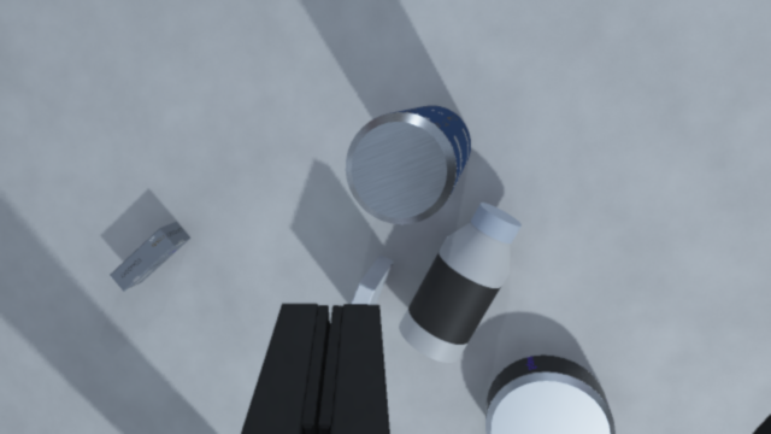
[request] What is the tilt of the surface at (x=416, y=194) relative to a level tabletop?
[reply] 0 deg.
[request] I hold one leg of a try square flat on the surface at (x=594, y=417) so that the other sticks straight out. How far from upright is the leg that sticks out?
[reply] 0 deg.
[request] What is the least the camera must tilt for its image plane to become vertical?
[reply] 73 deg.
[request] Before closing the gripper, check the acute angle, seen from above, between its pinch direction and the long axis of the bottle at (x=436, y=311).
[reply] 64 deg.
